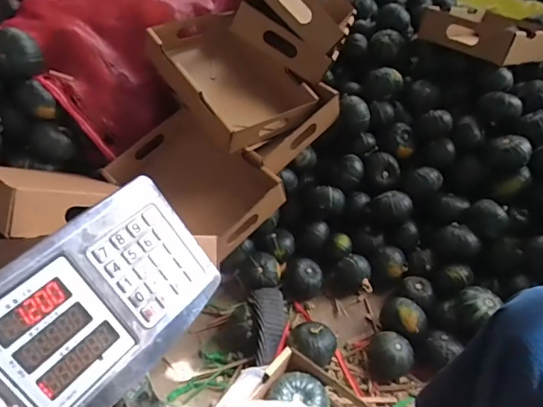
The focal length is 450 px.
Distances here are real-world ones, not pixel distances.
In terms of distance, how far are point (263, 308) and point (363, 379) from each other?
20.7cm

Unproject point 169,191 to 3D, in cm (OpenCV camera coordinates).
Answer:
(-20.2, -2.4, 90.2)

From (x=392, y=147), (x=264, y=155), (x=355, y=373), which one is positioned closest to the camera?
(x=355, y=373)

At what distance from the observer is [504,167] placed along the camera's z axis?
899 mm

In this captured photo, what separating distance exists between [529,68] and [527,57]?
37mm

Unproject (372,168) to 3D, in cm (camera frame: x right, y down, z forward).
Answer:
(21.3, -7.5, 94.1)

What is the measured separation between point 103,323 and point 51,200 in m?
0.266

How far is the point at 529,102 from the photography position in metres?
0.944

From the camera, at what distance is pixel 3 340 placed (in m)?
0.397

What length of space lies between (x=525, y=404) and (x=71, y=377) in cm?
40.0

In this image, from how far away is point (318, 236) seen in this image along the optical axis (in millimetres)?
916

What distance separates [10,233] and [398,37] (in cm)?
86.6

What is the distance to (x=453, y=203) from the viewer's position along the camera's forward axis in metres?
0.900

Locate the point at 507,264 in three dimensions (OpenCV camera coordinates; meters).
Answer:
(0.435, 0.112, 0.816)

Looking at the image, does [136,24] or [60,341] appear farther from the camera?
[136,24]

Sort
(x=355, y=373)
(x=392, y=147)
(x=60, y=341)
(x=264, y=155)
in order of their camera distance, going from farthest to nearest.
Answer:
(x=392, y=147), (x=264, y=155), (x=355, y=373), (x=60, y=341)

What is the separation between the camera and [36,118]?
2.951ft

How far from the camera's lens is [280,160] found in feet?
2.843

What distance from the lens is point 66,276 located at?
437 millimetres

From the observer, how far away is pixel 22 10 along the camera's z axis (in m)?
1.044

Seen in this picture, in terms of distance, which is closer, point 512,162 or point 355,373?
point 355,373

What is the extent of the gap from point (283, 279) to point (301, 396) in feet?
0.953
